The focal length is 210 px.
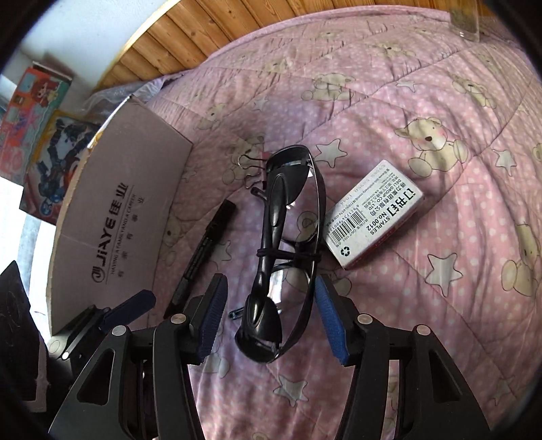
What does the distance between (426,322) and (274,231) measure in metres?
0.12

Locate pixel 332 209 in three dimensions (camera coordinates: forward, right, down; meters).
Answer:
(0.133, 0.042, -0.010)

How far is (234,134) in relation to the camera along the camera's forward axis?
0.752 feet

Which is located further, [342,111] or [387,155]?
[342,111]

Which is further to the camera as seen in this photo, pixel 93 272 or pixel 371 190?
pixel 93 272

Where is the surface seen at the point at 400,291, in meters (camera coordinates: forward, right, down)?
(0.105, 0.082, 0.041)

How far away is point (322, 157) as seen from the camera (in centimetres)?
16.3

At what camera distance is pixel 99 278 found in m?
0.15

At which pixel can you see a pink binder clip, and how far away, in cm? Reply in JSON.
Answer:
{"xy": [254, 162], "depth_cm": 19.7}

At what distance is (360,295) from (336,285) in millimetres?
18

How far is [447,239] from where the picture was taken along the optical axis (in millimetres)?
98

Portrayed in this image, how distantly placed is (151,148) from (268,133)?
13.7 cm

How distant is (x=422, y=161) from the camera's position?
120mm

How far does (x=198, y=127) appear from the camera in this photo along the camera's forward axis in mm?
283

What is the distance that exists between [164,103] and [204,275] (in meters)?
0.49

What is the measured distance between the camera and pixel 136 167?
0.19 m

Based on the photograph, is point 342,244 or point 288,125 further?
point 288,125

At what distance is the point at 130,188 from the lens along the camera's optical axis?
0.19 meters
